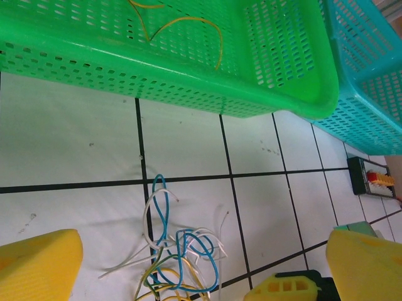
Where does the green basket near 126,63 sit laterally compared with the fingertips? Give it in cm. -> left 3.6
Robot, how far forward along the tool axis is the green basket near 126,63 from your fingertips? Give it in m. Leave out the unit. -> 0.055
